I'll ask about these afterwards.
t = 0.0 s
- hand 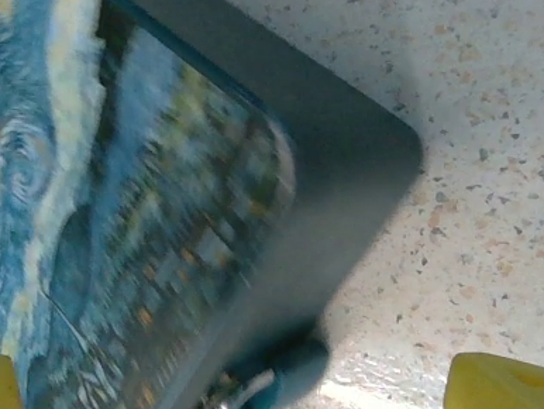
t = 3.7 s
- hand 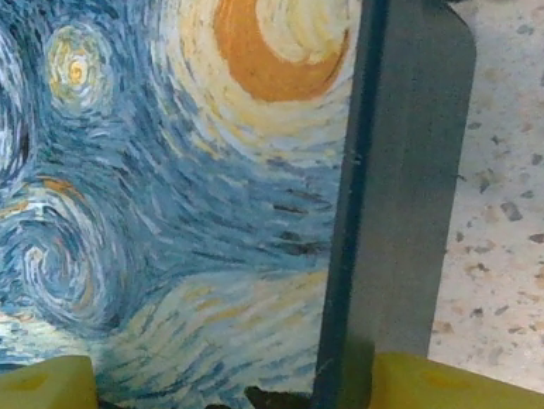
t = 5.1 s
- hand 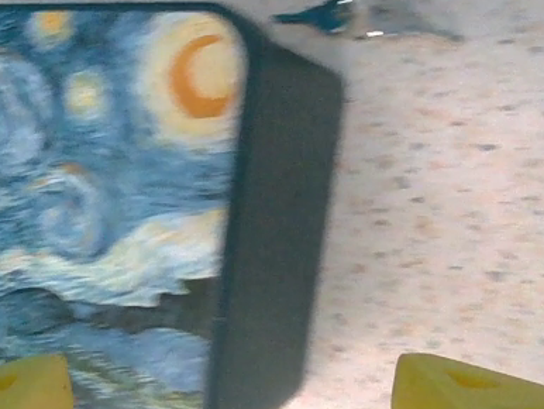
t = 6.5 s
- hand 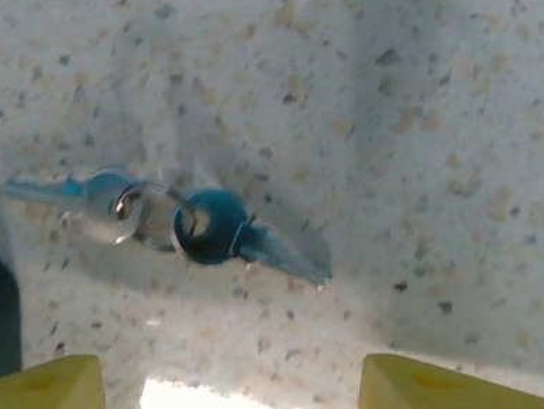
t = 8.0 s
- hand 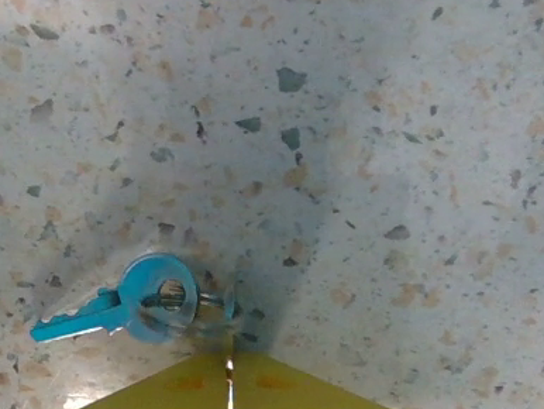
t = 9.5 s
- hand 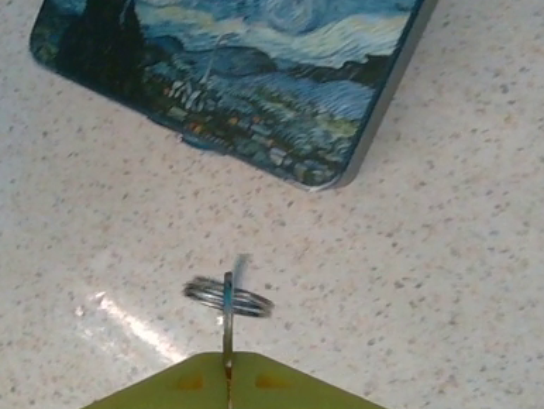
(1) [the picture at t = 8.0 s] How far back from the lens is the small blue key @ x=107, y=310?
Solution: 3.6 inches
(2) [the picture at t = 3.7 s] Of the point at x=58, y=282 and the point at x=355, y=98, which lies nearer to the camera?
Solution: the point at x=355, y=98
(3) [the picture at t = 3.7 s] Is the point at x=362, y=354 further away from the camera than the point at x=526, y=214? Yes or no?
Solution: no
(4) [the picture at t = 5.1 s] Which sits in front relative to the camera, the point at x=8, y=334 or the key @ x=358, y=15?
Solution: the point at x=8, y=334
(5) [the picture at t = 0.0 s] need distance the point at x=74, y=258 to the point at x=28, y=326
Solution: 1.3 inches
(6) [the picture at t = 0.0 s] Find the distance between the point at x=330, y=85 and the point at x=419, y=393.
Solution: 3.6 inches
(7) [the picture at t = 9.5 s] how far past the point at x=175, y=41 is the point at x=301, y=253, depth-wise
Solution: 2.5 inches
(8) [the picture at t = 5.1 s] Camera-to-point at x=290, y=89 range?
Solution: 5.8 inches
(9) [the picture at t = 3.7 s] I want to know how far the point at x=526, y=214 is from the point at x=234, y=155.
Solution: 3.2 inches
